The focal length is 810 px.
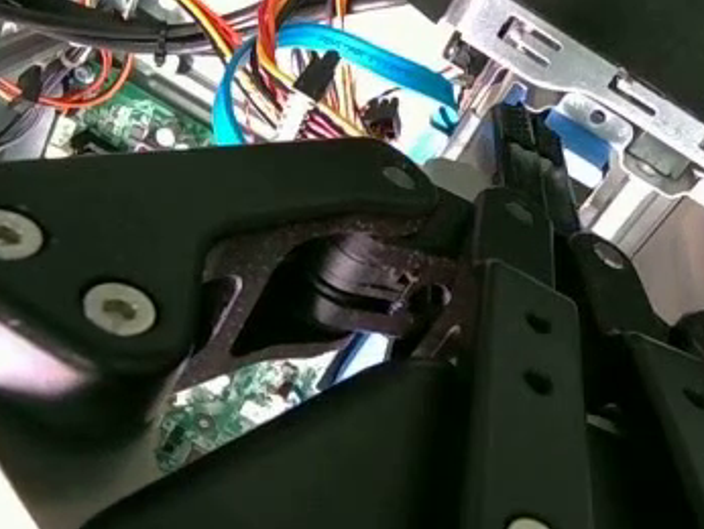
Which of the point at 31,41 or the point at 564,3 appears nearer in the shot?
the point at 564,3

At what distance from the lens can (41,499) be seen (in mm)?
70

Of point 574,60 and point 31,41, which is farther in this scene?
point 31,41

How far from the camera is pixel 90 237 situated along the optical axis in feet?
0.261

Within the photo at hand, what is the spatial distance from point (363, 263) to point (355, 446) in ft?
0.127

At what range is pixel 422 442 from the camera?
0.080 m

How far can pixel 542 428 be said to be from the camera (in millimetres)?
77

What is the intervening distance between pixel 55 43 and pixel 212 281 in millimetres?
256

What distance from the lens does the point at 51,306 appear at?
72 mm

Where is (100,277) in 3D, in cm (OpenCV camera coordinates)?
(-2.2, 0.1, 7.6)

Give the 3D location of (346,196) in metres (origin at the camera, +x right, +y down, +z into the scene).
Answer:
(0.000, -0.009, 0.104)

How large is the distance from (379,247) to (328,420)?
36 mm

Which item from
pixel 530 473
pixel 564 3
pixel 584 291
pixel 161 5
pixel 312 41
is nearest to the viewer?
pixel 530 473

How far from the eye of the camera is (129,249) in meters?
0.080

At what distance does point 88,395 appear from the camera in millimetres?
71

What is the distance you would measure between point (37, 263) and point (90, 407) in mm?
14

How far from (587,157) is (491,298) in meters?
0.084

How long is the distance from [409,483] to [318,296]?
0.134ft

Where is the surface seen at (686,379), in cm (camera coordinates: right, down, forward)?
(4.1, 1.4, 9.4)

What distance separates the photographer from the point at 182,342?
0.244 ft

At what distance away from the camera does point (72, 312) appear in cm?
7.2

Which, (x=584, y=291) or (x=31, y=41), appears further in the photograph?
(x=31, y=41)

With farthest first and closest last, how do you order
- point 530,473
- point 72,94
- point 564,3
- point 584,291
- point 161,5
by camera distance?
point 72,94, point 161,5, point 564,3, point 584,291, point 530,473
